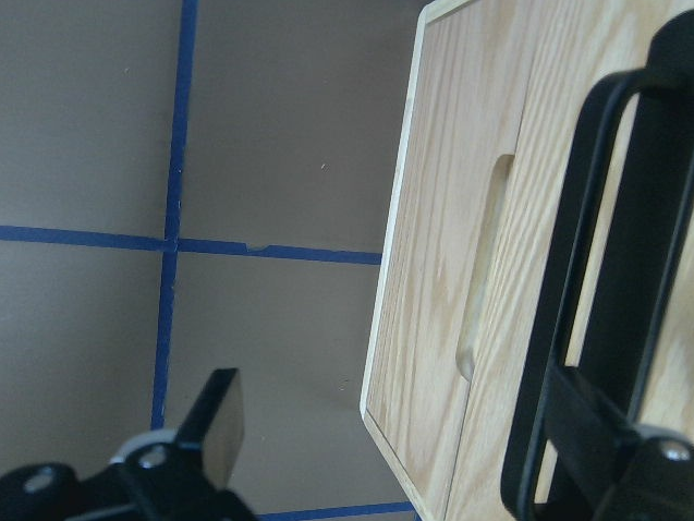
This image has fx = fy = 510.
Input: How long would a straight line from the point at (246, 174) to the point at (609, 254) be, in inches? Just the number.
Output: 10.9
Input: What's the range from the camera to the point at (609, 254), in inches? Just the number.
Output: 6.4
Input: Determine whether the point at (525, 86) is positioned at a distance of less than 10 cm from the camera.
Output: Nope.
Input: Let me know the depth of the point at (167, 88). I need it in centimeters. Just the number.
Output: 35.3
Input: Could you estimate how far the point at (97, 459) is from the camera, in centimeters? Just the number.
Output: 39.7
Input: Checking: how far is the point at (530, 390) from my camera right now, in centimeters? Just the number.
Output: 17.8
